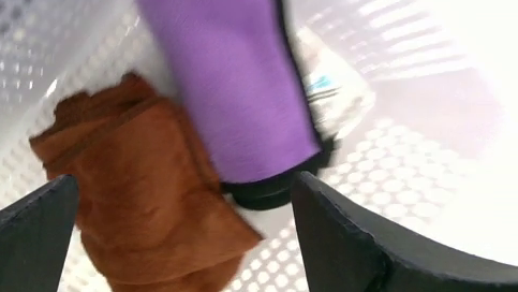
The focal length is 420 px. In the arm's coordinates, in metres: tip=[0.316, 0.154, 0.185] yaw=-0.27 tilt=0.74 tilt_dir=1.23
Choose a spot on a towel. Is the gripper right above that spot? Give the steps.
Towel: at (164, 236)
Where the gripper would land: (181, 132)
Offset right in the picture ~ -0.010 m
Offset up in the picture ~ -0.059 m
Picture right, in the arm's axes = (cos(yaw), sin(yaw)) = (cos(-0.27), sin(-0.27)) = (0.964, -0.267)
Picture up, in the arm's axes = (-sin(yaw), cos(yaw)) = (0.267, 0.964)
Move = offset right * picture right + offset up * picture up = -0.010 * (0.964, -0.267) + (-0.059) * (0.267, 0.964) = (-0.025, -0.054) m
Target = tip + move = (0.316, 0.154) + (-0.025, -0.054) = (0.291, 0.100) m
Length of the move = sqrt((-0.025)**2 + (-0.054)**2) = 0.060 m
Lined up (within 0.02 m)? 0.060 >= 0.02, so no
